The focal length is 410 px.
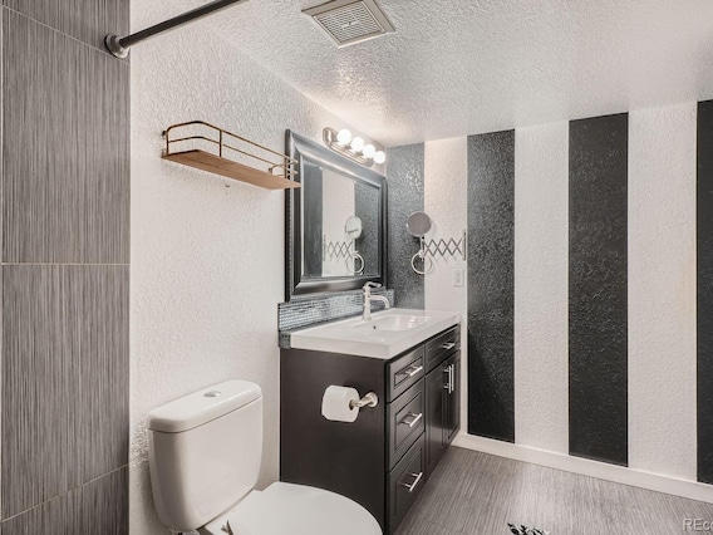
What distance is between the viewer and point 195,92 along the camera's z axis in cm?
157

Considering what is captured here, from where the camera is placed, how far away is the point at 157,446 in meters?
1.29

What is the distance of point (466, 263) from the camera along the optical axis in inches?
113

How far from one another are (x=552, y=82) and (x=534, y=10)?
2.13 feet

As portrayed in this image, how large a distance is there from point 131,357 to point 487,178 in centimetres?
238

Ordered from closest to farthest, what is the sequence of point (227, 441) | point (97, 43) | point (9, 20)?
point (9, 20)
point (97, 43)
point (227, 441)

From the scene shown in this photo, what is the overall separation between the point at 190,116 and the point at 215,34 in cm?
38

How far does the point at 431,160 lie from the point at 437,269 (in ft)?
2.64

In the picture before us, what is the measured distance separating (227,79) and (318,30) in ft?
1.41

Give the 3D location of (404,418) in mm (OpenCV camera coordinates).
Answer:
(230, 716, 1933)

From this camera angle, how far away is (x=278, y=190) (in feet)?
6.65

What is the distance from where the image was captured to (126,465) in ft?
4.35

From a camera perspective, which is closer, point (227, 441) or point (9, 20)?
point (9, 20)

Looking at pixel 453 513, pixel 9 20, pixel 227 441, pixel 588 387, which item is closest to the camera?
pixel 9 20

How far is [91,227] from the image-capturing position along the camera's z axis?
47.5 inches

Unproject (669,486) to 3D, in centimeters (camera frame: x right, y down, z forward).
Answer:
(178, 125, 231)

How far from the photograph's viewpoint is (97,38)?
1218 millimetres

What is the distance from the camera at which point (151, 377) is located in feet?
4.61

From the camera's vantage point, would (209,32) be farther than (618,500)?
No

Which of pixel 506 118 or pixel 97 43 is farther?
pixel 506 118

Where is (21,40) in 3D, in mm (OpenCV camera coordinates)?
(-845, -573, 1044)

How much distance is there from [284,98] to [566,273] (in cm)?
198

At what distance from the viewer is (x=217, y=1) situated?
950 millimetres
